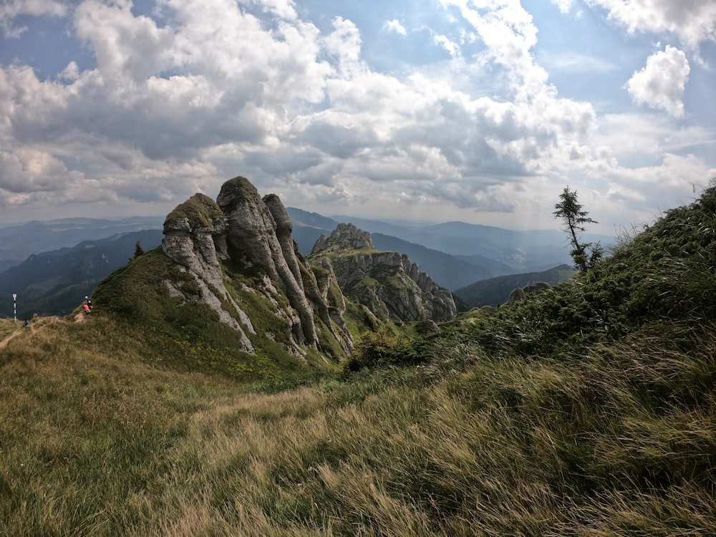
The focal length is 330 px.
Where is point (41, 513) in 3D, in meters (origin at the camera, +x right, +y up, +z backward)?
(-4.45, -3.44, -4.68)

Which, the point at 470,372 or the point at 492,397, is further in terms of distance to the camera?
the point at 470,372

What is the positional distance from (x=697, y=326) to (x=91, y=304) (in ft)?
134

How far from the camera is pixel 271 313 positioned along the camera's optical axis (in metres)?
48.7

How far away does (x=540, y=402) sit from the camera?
182 inches

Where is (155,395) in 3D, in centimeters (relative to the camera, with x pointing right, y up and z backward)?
(-877, -549, -1434)

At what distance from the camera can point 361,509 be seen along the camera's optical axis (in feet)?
12.0

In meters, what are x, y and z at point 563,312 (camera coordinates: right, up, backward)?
(4.31, -0.93, -6.98)

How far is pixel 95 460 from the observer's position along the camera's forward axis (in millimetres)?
6867

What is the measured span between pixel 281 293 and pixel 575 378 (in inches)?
2097

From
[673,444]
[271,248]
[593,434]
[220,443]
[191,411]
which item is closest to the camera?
[673,444]

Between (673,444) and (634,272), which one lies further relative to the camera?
(634,272)

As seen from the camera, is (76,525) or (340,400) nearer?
(76,525)

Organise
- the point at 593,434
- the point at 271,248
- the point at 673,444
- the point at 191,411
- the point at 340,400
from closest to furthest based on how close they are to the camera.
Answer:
1. the point at 673,444
2. the point at 593,434
3. the point at 340,400
4. the point at 191,411
5. the point at 271,248

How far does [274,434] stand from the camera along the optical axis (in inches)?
275

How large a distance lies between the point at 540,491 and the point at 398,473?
1691 mm

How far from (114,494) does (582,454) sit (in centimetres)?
701

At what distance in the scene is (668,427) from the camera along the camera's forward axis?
322 cm

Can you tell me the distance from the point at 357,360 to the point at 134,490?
10.6 metres

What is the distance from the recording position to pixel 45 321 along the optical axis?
87.7 ft

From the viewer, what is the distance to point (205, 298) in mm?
39906

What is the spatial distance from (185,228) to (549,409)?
46081mm

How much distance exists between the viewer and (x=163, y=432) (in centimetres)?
886
